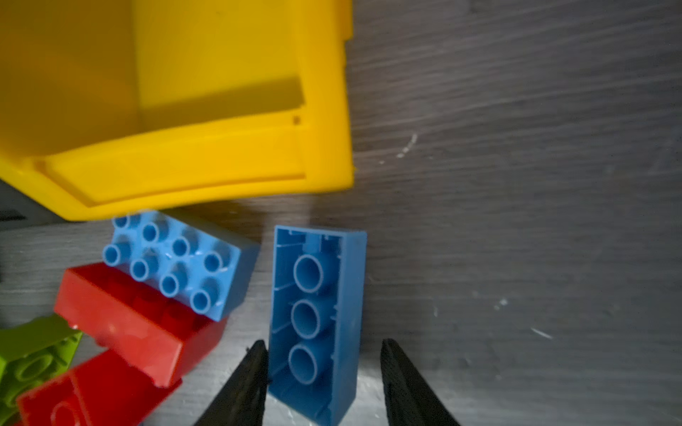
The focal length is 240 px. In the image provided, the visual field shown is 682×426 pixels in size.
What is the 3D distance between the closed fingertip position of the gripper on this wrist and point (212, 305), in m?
0.051

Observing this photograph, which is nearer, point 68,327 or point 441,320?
point 441,320

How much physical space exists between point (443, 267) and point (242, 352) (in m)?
0.105

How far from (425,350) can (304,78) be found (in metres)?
0.109

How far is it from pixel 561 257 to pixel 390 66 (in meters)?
0.101

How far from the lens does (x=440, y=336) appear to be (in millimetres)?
102

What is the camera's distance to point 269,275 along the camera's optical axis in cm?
11.9

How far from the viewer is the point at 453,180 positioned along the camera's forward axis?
10.1 centimetres

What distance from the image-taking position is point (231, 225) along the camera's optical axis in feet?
0.405

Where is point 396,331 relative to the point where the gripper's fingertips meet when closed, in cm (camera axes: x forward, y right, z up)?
(1.1, 3.2, 0.2)

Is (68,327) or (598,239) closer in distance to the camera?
(598,239)

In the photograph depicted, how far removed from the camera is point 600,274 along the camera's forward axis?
0.298 feet

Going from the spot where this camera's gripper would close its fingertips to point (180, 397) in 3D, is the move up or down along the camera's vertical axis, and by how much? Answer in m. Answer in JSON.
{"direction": "down", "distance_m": 0.042}

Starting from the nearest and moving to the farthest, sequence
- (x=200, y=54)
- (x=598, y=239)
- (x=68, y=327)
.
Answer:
1. (x=598, y=239)
2. (x=200, y=54)
3. (x=68, y=327)

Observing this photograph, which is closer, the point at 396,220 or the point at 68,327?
the point at 396,220

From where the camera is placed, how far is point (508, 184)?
9.7 cm

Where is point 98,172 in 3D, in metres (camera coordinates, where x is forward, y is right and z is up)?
(0.086, -0.082, 0.014)

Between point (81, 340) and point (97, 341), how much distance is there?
6.4cm

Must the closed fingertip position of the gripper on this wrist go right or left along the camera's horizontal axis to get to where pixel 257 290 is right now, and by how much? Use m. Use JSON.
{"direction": "left", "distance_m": 0.034}

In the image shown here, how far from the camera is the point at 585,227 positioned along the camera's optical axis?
92 millimetres

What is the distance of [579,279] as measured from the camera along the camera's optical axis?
92 millimetres

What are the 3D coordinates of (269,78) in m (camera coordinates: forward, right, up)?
(0.109, -0.027, 0.058)

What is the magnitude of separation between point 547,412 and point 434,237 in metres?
0.077

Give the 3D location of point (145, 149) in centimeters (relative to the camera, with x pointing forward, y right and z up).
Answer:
(8.0, -6.1, 2.0)

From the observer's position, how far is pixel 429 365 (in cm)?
10.3

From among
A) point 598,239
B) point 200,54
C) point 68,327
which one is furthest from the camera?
point 68,327

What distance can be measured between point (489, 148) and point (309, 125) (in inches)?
3.11
